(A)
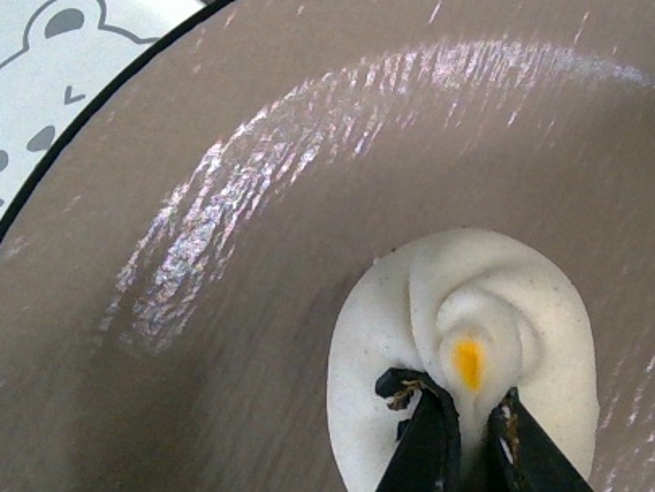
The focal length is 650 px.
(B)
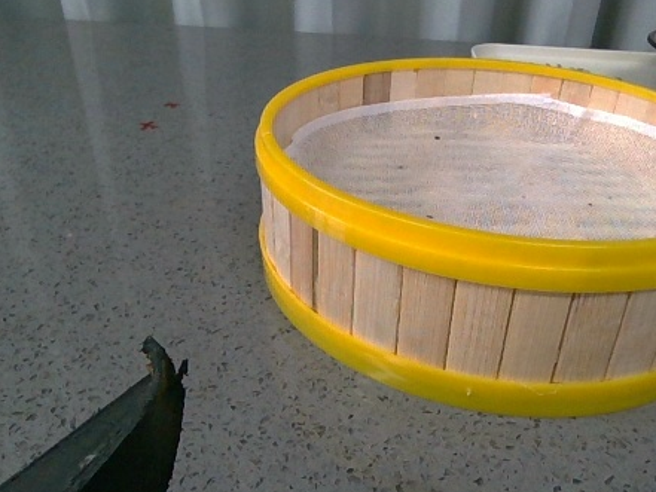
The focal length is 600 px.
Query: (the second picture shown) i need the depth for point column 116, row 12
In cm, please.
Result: 75.0 cm
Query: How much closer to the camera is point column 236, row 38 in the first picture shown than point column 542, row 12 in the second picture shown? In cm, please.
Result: 53.7 cm
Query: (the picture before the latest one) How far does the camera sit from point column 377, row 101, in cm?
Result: 16.7 cm
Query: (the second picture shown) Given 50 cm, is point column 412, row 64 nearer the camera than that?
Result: yes
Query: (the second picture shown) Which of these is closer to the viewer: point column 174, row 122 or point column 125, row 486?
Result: point column 125, row 486
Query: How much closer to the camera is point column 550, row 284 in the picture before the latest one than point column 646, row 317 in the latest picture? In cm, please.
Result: 7.9 cm
